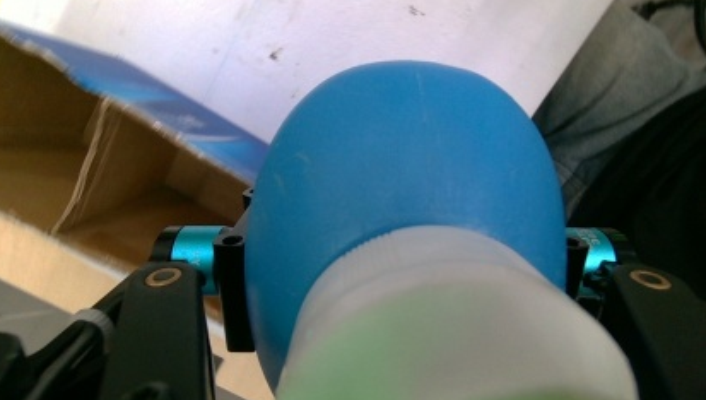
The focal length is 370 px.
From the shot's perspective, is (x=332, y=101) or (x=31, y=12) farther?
(x=31, y=12)

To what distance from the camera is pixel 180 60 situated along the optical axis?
367 millimetres

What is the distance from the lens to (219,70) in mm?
370

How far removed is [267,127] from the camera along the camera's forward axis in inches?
15.13

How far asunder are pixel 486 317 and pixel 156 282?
71 millimetres

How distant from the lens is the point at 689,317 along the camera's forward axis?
73mm

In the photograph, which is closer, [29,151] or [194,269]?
[194,269]

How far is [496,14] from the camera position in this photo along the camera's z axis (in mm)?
365

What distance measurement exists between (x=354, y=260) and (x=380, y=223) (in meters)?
0.010

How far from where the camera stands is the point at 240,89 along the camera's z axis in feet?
1.228

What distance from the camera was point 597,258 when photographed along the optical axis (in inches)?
3.96

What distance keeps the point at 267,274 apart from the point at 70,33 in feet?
1.364

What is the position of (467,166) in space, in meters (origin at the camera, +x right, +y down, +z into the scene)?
(0.025, -0.007, 0.082)

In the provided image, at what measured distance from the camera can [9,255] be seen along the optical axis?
409mm

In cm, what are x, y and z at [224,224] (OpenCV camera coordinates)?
(-13.4, 2.6, 38.5)

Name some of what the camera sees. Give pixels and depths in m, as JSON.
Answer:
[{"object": "rounded plastic bottle", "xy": [407, 156], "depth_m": 0.082}]

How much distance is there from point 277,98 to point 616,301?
0.349 meters

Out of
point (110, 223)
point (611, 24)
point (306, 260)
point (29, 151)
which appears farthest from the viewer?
point (611, 24)
